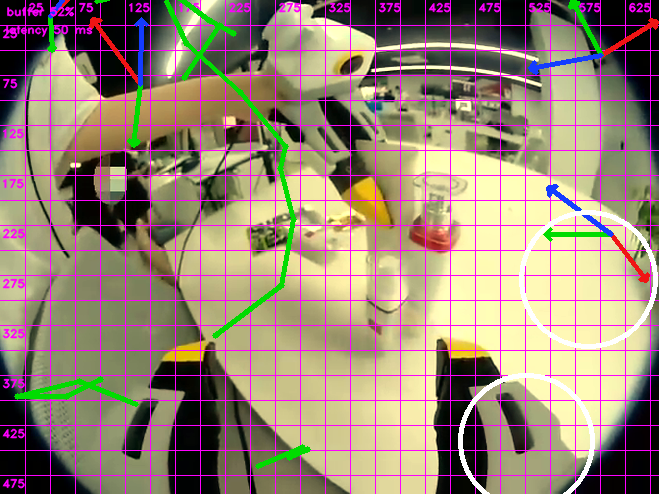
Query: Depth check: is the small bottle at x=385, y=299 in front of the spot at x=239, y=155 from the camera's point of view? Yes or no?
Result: yes
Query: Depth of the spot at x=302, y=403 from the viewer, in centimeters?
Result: 17.7
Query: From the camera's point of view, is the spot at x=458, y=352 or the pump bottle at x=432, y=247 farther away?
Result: pump bottle at x=432, y=247
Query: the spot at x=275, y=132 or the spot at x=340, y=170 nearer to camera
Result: spot at x=340, y=170
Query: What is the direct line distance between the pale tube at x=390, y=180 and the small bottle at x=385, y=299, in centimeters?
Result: 9.6
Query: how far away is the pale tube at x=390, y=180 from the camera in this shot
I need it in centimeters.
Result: 16.9
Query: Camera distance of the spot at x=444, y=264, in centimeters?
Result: 15.3
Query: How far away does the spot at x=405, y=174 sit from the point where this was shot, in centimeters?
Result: 15.6
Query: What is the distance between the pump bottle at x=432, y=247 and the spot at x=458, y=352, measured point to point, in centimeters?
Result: 8.9
